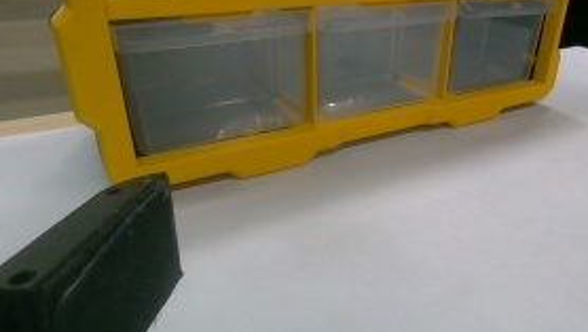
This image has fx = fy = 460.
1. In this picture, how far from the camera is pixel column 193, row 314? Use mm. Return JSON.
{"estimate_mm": 213}
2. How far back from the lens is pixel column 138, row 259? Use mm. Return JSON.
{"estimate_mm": 80}
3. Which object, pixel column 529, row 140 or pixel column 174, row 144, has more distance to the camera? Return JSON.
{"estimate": "pixel column 529, row 140"}
